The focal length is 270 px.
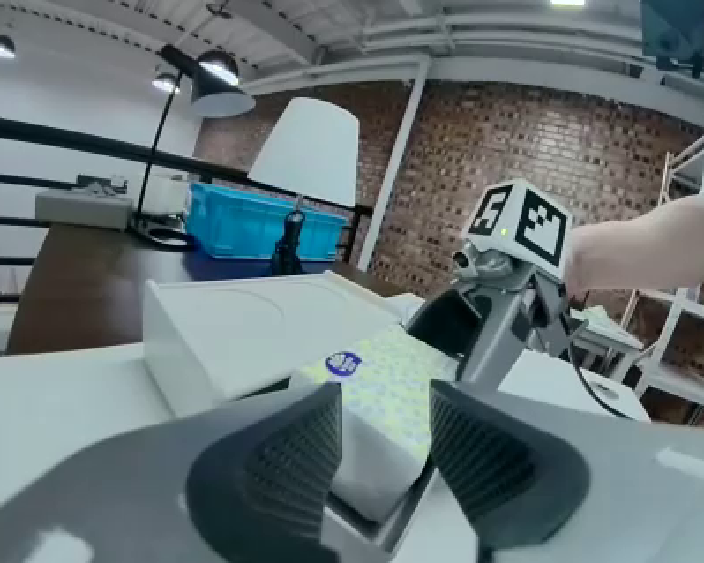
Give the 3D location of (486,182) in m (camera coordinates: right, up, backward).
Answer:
(1.079, 0.795, -1.888)

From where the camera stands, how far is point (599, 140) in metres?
1.310

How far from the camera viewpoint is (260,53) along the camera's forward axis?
11.450 ft

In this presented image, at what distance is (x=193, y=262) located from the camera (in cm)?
54.6

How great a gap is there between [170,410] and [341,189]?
41.5 cm

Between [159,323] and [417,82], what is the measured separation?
2.743 meters

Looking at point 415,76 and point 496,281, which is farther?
point 415,76

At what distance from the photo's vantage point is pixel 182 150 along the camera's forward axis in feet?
15.414

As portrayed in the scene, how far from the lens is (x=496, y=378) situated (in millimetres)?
158

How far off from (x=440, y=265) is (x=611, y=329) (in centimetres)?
138.6

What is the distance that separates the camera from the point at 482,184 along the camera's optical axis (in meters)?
1.908

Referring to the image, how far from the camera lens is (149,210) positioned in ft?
2.243

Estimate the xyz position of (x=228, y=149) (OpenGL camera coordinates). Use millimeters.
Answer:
(-2254, 2295, -4246)

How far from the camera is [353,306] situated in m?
0.329

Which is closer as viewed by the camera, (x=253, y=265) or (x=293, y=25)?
(x=253, y=265)

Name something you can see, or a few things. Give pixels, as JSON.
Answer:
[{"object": "box wall", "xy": [350, 482]}]

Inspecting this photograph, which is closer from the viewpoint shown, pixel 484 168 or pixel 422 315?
pixel 422 315

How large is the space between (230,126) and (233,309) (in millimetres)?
5392
